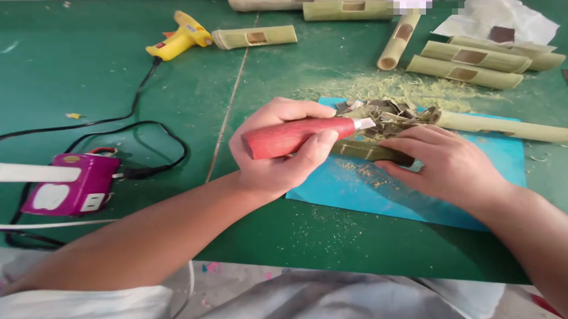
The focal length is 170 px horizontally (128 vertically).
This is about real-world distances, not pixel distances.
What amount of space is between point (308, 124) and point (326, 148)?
0.028 meters

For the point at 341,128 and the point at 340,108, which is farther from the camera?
the point at 340,108

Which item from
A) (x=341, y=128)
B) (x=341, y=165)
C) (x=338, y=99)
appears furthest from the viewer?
(x=338, y=99)

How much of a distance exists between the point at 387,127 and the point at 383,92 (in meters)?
0.088

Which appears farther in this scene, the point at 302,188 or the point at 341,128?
the point at 302,188

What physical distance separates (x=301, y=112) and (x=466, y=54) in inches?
12.12

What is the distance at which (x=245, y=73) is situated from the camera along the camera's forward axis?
1.023ft

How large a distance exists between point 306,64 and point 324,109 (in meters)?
0.230

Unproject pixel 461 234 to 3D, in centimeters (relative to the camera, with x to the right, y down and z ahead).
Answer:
(21.0, 12.2, 16.5)

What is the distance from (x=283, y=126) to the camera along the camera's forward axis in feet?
0.392

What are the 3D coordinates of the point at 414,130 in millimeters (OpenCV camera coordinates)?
(140, -41, 157)

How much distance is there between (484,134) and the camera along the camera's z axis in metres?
0.179

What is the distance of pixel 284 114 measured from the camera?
0.123 meters

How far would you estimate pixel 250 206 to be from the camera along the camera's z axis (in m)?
0.189

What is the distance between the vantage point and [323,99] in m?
0.258

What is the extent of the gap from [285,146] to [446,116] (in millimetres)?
222

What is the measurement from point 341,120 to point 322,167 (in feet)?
0.360

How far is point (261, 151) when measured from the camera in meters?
0.117

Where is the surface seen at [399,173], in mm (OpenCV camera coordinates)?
(128, 22, 169)

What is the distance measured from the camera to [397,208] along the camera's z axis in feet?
0.620

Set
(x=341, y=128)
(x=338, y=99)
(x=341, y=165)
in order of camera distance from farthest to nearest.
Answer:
(x=338, y=99) > (x=341, y=165) > (x=341, y=128)

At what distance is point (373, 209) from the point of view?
0.196 meters

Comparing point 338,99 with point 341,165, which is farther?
point 338,99
